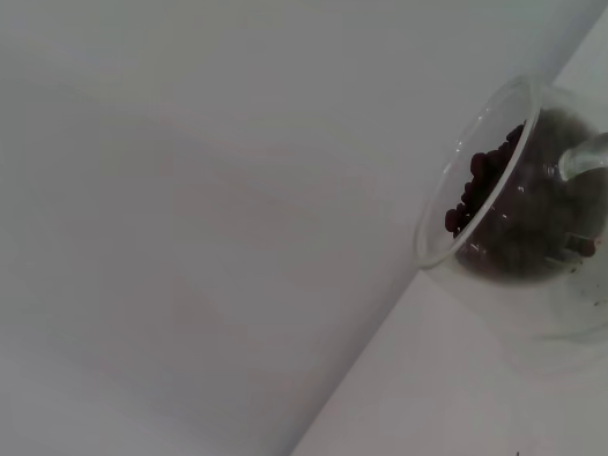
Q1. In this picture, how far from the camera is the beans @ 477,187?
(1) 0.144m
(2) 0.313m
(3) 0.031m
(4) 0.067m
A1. 2

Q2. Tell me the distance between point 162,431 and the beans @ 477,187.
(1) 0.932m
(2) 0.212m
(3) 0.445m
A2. 3

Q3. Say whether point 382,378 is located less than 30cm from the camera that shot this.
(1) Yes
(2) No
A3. 2

